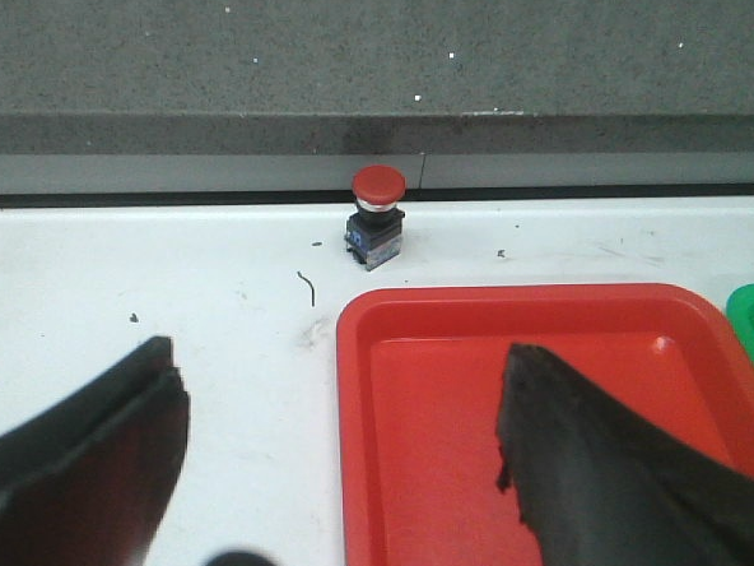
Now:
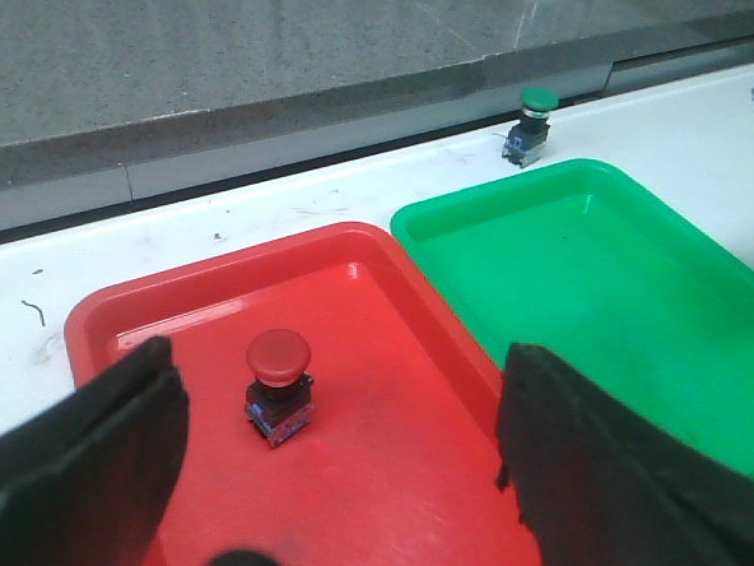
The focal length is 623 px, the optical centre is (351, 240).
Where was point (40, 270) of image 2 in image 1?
[319, 243]
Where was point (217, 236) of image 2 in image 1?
[500, 253]
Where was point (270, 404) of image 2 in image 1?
hidden
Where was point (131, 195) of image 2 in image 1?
[420, 184]
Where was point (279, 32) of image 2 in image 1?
[630, 28]
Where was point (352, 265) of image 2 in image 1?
[662, 339]
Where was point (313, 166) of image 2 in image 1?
[628, 194]
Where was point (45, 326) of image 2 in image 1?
[314, 307]
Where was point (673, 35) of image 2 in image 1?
out of view
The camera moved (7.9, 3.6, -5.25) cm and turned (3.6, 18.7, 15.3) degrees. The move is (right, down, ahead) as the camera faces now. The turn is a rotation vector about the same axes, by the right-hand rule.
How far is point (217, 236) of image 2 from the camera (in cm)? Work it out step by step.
In image 1: (500, 253)
Lens distortion: small
Without the rotation = (500, 253) rotated by (-3.6, -18.7, -15.3) degrees = (300, 279)
Parallax in x = 300 − 217 = 83 px
Pixels from centre = 300 − 351 = -51 px
Depth = (focal length × move right − pixels from centre × move ahead) / parallax = (623 × 7.9 − (-51) × (-5.25)) / 83 = (4921.7 − 267.75) / 83 = 4653.95 / 83 = 56.1 cm
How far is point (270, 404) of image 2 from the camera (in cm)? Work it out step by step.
In image 1: hidden, so can't triangulate
Depth ≈ 38.8 cm
